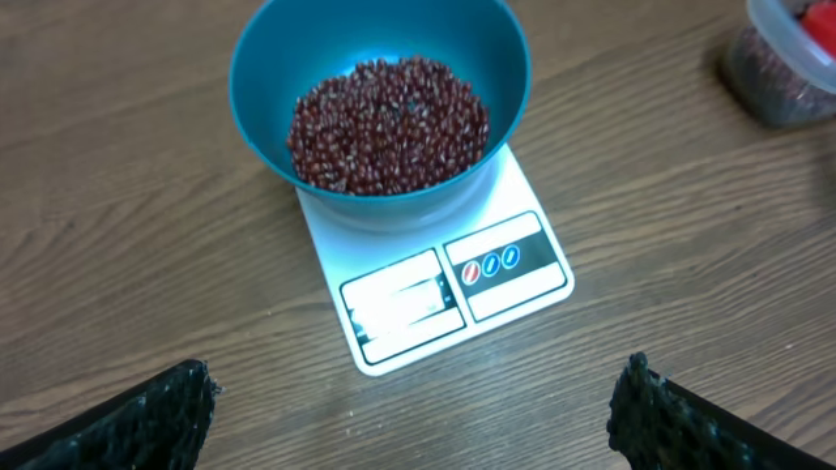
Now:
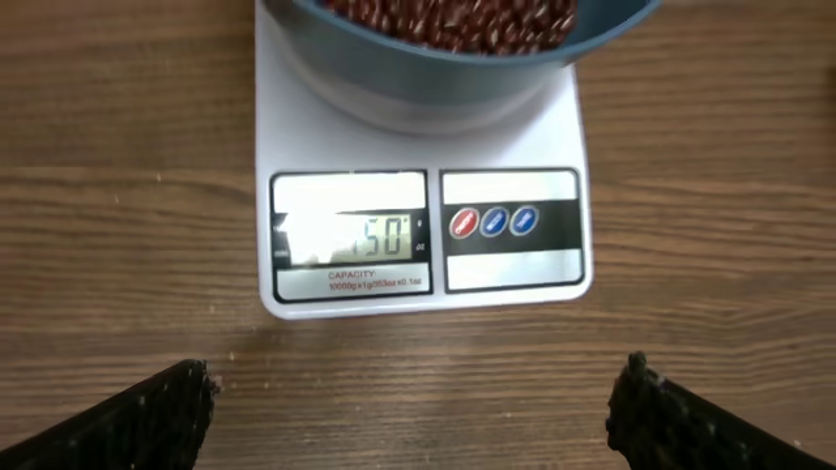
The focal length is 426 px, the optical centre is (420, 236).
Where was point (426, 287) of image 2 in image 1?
[461, 324]
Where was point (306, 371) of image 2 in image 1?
[402, 408]
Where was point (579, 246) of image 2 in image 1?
[555, 259]
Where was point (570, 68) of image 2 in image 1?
[505, 145]
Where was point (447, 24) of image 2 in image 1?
[412, 160]
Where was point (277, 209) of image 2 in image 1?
[349, 306]
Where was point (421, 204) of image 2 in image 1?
[438, 270]
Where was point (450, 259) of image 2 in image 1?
[470, 299]
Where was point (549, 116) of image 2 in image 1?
[503, 181]
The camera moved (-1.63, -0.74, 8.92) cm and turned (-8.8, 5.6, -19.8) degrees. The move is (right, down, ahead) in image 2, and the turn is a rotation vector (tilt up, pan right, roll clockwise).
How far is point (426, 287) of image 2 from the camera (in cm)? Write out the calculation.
Same point in image 1: (461, 324)
Lens distortion: small
Corrected for the turn = (461, 324) rotated by (8.8, -5.6, 19.8) degrees = (399, 260)
Parallax in x = 399 − 426 = -27 px
Pixels from centre = 399 − 420 = -21 px
Depth = (focal length × move right − pixels from centre × move ahead) ÷ parallax = (426 × (-1.63) − (-21) × 8.92) ÷ (-27) = (-694.38 − (-187.32)) ÷ (-27) = -507.06 ÷ (-27) = 18.8 cm
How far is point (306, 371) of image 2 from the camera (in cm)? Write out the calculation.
Same point in image 1: (402, 408)
Lens distortion: small
Corrected for the turn = (402, 408) rotated by (8.8, -5.6, 19.8) degrees = (318, 316)
Parallax in y = 316 − 371 = -55 px
Pixels from centre = 316 − 236 = 80 px
Depth = (focal length × move down − pixels from centre × move ahead) ÷ parallax = (426 × (-0.74) − 80 × 8.92) ÷ (-55) = (-315.24 − 713.6) ÷ (-55) = -1028.84 ÷ (-55) = 18.7 cm
